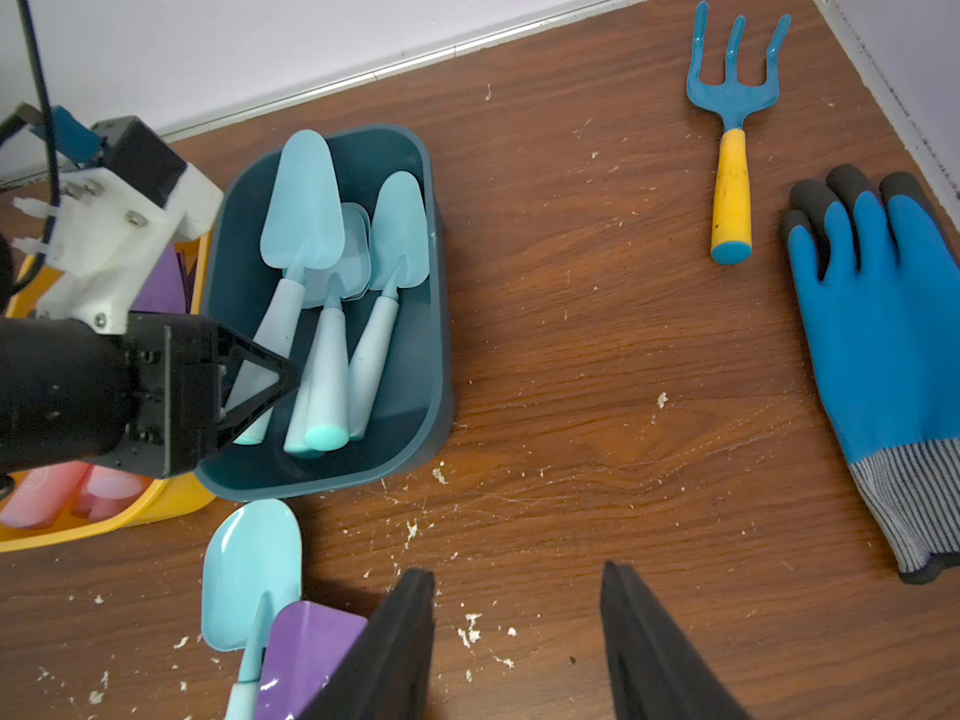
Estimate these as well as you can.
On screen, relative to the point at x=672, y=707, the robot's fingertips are higher.
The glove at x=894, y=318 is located 30.6cm from the end effector's fingertips.
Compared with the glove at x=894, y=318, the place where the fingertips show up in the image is lower.
